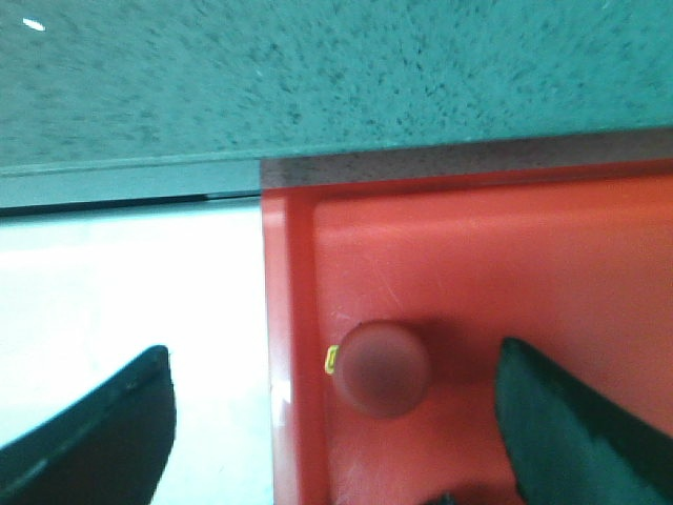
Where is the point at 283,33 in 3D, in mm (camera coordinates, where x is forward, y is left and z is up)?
(204, 20, 81)

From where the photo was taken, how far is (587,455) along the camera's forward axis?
0.078m

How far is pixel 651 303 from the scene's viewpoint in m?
0.270

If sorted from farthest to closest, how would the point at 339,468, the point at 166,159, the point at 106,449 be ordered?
the point at 339,468 > the point at 166,159 > the point at 106,449

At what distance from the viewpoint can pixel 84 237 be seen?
295 mm

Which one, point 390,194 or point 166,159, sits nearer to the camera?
point 166,159

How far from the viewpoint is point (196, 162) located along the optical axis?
0.198 m

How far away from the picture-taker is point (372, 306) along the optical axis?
0.914 feet

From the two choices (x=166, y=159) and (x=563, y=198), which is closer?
(x=166, y=159)

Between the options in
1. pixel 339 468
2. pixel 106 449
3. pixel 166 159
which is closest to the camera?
pixel 106 449

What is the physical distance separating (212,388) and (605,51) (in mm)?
237

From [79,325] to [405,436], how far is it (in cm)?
18.5

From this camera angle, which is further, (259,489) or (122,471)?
(259,489)

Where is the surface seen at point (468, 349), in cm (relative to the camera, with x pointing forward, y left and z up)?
(27.1, -7.1, -5.7)

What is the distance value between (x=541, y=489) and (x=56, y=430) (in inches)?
3.26

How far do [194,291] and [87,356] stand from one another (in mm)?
66

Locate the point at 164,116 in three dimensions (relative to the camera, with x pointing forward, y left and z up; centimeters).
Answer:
(20.1, 6.5, 4.8)

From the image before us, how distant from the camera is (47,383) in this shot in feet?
0.922

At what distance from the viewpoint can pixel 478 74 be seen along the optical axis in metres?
0.197

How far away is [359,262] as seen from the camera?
0.283 m

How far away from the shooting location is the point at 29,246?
0.296m

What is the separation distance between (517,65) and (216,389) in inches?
8.31

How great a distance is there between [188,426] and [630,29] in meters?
0.268
